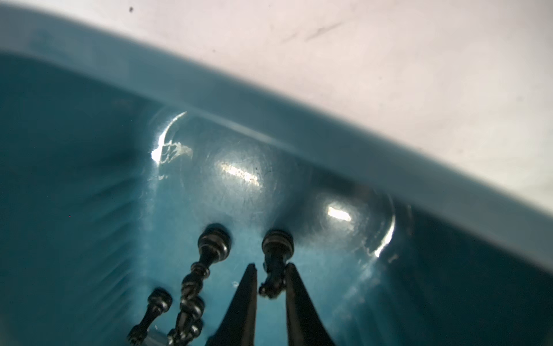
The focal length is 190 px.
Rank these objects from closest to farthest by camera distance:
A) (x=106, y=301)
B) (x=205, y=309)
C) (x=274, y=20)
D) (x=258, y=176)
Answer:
(x=274, y=20)
(x=258, y=176)
(x=106, y=301)
(x=205, y=309)

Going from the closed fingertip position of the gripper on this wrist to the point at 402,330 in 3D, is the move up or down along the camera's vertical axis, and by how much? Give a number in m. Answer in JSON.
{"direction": "down", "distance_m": 0.017}

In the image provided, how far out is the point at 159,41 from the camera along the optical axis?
8.6 cm

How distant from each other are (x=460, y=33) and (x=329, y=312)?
144 millimetres

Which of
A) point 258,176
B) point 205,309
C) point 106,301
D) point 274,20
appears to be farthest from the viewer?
point 205,309

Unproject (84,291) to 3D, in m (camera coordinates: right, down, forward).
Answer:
(-0.101, 0.065, 0.105)

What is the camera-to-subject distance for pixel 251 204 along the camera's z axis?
0.10m

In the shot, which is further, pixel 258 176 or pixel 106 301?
pixel 106 301

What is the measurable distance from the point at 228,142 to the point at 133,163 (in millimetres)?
51

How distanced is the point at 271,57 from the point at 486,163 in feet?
0.32

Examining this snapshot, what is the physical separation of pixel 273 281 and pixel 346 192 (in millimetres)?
50

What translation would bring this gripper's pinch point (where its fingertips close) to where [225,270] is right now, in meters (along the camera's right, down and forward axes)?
(-0.028, 0.015, 0.033)

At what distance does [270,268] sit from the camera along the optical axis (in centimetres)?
9.3

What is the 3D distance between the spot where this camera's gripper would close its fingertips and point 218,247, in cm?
3.1

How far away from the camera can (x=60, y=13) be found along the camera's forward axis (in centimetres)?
9.0

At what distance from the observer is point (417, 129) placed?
0.08 meters

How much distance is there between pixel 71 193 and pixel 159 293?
105 millimetres

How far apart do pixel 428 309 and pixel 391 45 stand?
0.316 ft

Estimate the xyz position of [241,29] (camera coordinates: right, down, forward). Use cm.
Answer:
(-1.1, -5.1, 7.9)

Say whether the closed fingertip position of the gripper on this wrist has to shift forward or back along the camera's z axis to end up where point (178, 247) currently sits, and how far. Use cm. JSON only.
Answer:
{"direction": "forward", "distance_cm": 3.3}

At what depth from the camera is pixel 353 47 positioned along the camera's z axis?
2.91 inches

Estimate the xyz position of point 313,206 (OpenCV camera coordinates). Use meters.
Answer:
(0.022, 0.020, 0.097)

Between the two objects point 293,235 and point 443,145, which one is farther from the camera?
point 293,235

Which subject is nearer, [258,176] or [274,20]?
[274,20]

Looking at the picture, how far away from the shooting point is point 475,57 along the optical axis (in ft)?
0.23

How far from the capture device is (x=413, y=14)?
67 millimetres

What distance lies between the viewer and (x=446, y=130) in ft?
0.26
